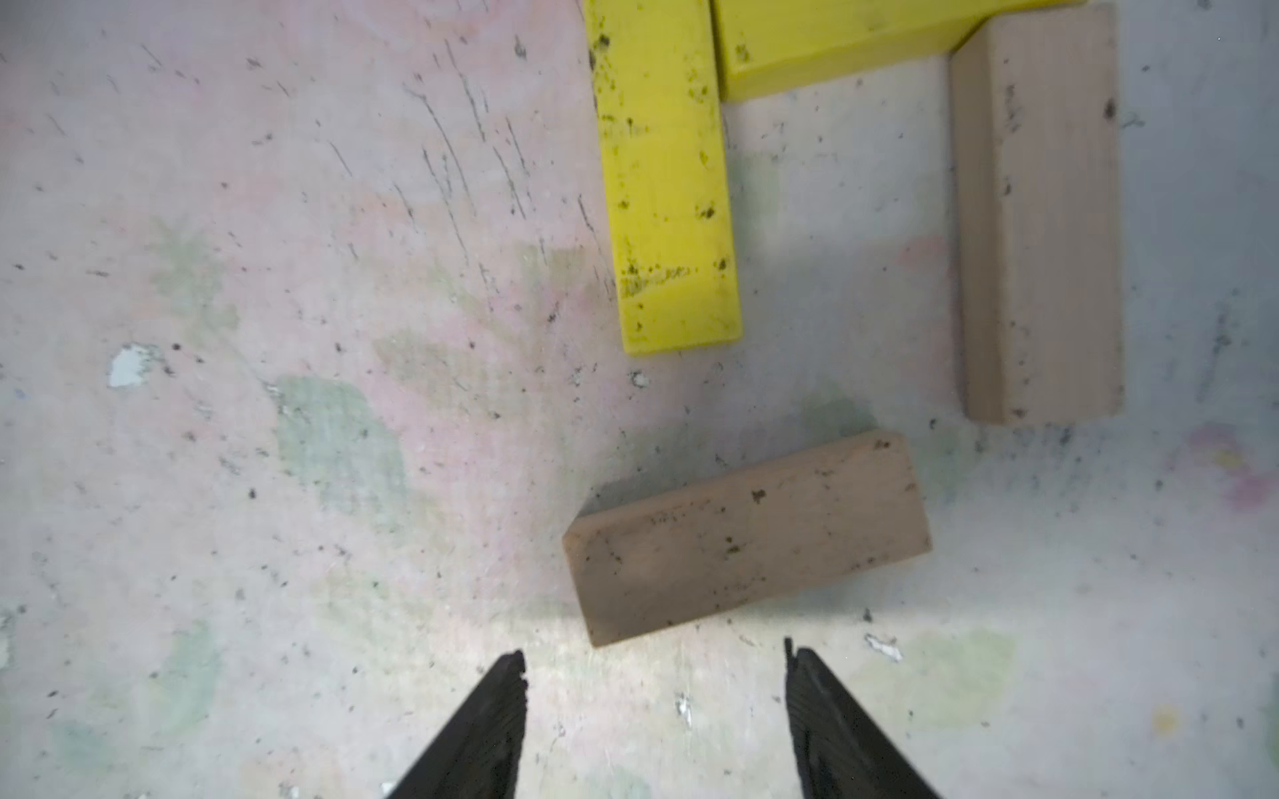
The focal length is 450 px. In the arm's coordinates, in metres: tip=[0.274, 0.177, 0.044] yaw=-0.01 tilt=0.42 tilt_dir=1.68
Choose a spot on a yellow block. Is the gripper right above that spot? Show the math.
Yellow block: at (650, 37)
Going straight down, the gripper lands at: (652, 630)
Gap right in the image: about 0.000 m
Gap up in the image: about 0.132 m
Image right, in the arm's axes = (cos(yaw), sin(yaw)) = (cos(-0.01), sin(-0.01)) = (1.000, -0.010)
Image up, in the arm's axes = (-sin(yaw), cos(yaw)) = (0.010, 1.000)
Move = gap right * image right + gap up * image up = 0.000 * (1.000, -0.010) + 0.132 * (0.010, 1.000) = (0.001, 0.132) m
Goal = tip + move = (0.274, 0.177) + (0.001, 0.132) = (0.275, 0.309) m
Distance to move = sqrt(0.001^2 + 0.132^2) = 0.132 m
Lined up (within 0.02 m)? 0.132 >= 0.02, so no
